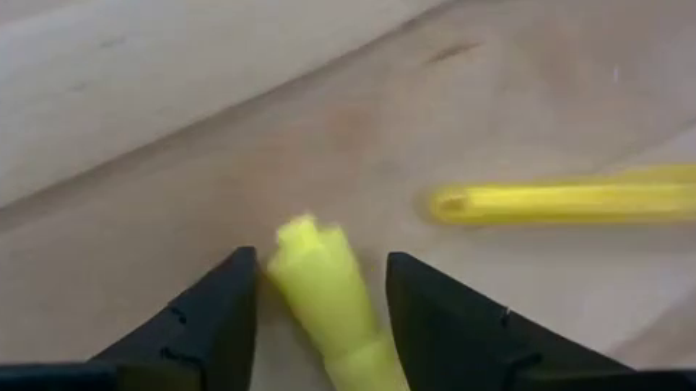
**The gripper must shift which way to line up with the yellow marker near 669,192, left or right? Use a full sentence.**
For alignment with the yellow marker near 669,192, the direction of travel is right.

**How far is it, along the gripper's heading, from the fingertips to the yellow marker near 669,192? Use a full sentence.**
The gripper's remaining advance to be level with the yellow marker near 669,192 is 13 mm.

